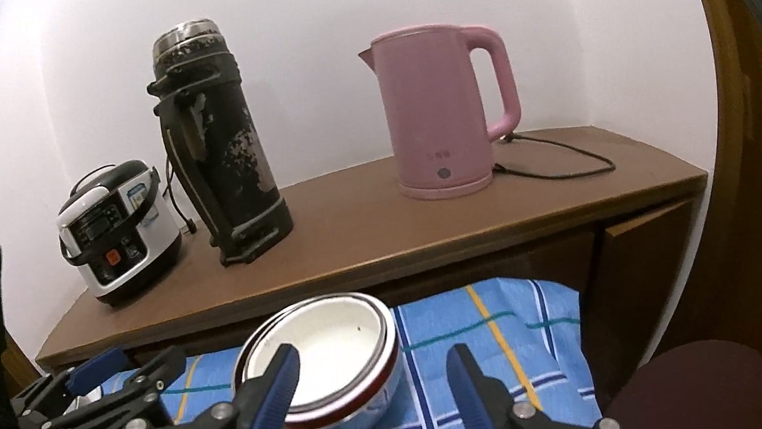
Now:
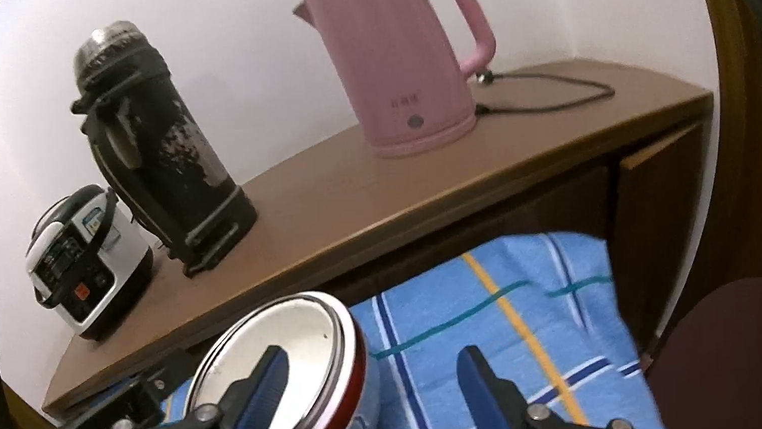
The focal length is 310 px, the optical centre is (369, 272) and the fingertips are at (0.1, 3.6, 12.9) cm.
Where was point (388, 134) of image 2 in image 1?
[420, 179]
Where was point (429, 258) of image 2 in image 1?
[439, 285]
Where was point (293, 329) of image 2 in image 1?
[334, 320]
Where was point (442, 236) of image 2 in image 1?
[451, 270]
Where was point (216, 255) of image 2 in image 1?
[254, 252]
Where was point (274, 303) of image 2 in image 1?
[324, 298]
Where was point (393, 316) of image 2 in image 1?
[407, 324]
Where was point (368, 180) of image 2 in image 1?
[397, 215]
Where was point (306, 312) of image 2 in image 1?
[352, 307]
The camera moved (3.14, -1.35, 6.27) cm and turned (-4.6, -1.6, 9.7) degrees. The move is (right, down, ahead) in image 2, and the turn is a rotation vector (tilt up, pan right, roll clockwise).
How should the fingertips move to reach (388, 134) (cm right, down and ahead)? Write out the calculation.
Match in image 1: (420, 179)
Lens distortion: small
Without the rotation = (420, 179) rotated by (4.6, 1.6, -9.7) degrees = (411, 142)
Disparity in x = 411 - 388 = 23 px
Pixels from centre = 411 - 369 = 42 px
Depth = (focal length * move right - pixels from centre * move ahead) / disparity = (310 * 3.14 - 42 * 6.27) / 23 = (973.4 - 263.34) / 23 = 710.06 / 23 = 30.9 cm
Right of the camera: about 2.0 cm
Down from the camera: about -14.8 cm
Offset = (right, down, depth) - fingertips = (2.0, -14.8, 30.9) - (0.1, 3.6, 12.9) = (1.9, -18.4, 18.0) cm
If I closed now, would that point be between the fingertips? no
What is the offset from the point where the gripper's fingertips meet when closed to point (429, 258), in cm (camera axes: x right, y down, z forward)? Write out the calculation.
Match in image 1: (439, 285)
Lens distortion: small
Without the rotation = (439, 285) rotated by (4.6, 1.6, -9.7) degrees = (447, 247)
Disparity in x = 447 - 429 = 18 px
Pixels from centre = 447 - 369 = 78 px
Depth = (focal length * move right - pixels from centre * move ahead) / disparity = (310 * 3.14 - 78 * 6.27) / 18 = (973.4 - 489.06) / 18 = 484.34 / 18 = 26.9 cm
Right of the camera = (x - centre x) * depth / focal length = (429 - 369) * 26.9 / 310 = 5.2 cm
Down from the camera = (y - centre y) * depth / focal length = (258 - 272) * 26.9 / 310 = -1.2 cm
Offset = (right, down, depth) - fingertips = (5.2, -1.2, 26.9) - (0.1, 3.6, 12.9) = (5.1, -4.8, 14.0) cm
If I closed now, would that point be between the fingertips? no
